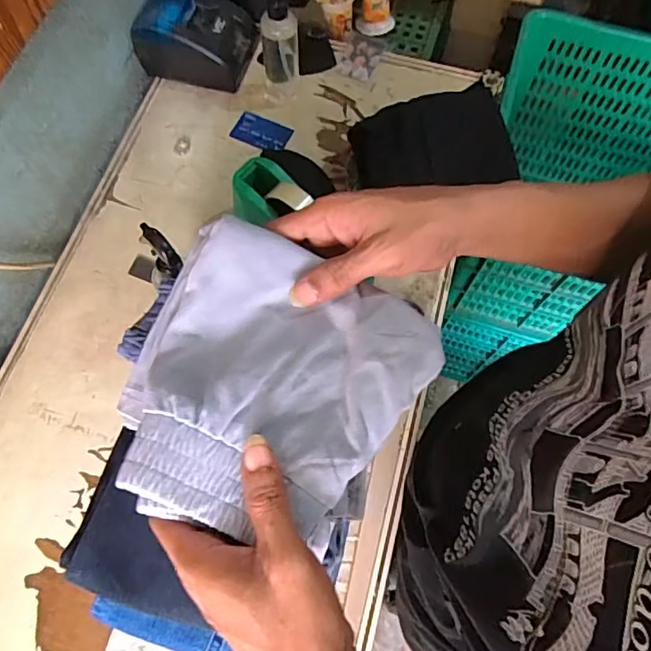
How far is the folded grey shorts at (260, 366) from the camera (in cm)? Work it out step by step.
Edge pixels: (303, 247), (152, 517)
Physical span ≈ 17.8 cm
Span in pixels = √((303 - 152)² + (517 - 247)²) = 309 px
Focal length ≈ 540 px
Distance from the camera = focal length × physical span / span in pixels = 540 × 17.8 / 309 = 31.1 cm
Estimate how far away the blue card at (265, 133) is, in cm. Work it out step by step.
Edge pixels: (235, 123), (287, 143)
Physical span ≈ 8.2 cm
Span in pixels = √((287 - 235)² + (143 - 123)²) = 56 px
Distance from the camera = focal length × physical span / span in pixels = 540 × 8.2 / 56 = 79.1 cm
